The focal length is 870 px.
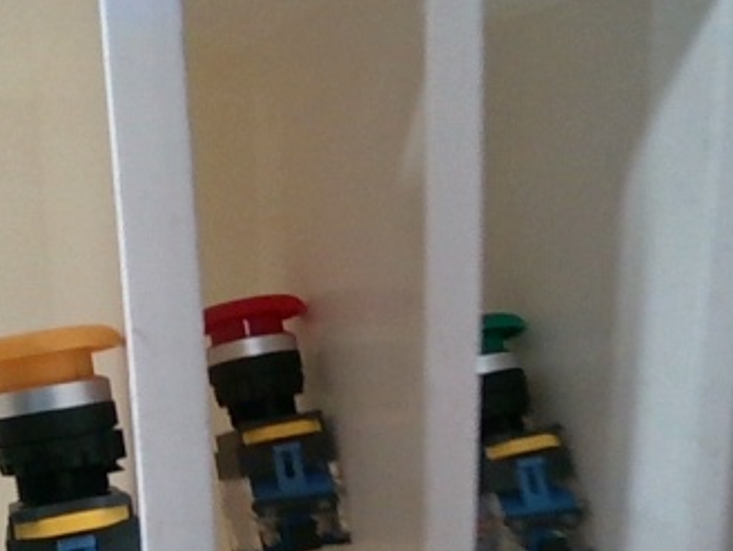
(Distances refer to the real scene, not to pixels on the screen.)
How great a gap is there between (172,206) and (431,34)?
71 mm

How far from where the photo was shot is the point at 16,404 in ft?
0.628

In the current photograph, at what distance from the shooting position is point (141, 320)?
5.05 inches

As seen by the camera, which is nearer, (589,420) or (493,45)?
(589,420)

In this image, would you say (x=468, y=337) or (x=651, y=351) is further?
(x=651, y=351)

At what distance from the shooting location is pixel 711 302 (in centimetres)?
20.7

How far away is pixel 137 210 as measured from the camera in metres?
0.127

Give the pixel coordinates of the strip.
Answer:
[159,391]

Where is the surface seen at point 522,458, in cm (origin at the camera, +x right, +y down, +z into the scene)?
(4.4, 5.2, 25.0)

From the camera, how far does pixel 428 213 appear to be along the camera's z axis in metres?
0.178

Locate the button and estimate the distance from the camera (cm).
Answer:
[56,478], 19.2 cm

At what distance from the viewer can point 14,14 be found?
23.3cm

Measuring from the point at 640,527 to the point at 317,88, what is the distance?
0.141 meters

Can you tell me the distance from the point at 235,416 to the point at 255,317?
3.1 cm

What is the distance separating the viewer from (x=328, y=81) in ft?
0.732

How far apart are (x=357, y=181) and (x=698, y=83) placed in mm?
77

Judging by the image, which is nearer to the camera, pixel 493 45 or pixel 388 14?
pixel 388 14

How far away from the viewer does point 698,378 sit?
0.209 m

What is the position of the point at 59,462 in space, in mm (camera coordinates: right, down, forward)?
(-72, 44, 192)
